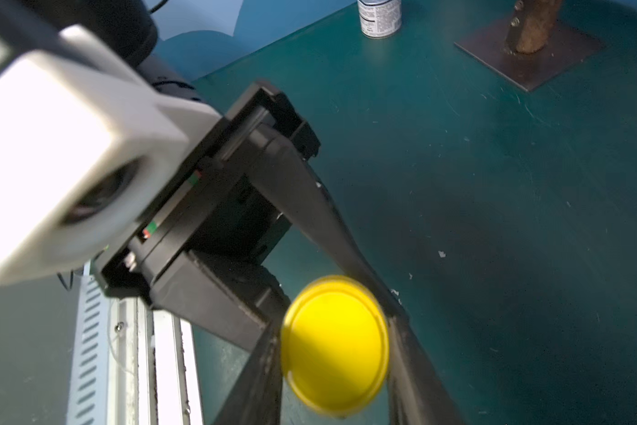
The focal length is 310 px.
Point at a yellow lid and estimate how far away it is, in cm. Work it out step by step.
Position in the image: (333, 334)
Endpoints: (280, 346), (388, 346)
Size in pixels = 388 − 280 = 108 px
True size ≈ 2.9 cm
Distance = focal length × true size / size in pixels = 310 × 2.9 / 108 = 8.3 cm
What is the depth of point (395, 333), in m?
0.09
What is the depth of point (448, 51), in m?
0.49
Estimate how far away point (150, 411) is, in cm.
28.8
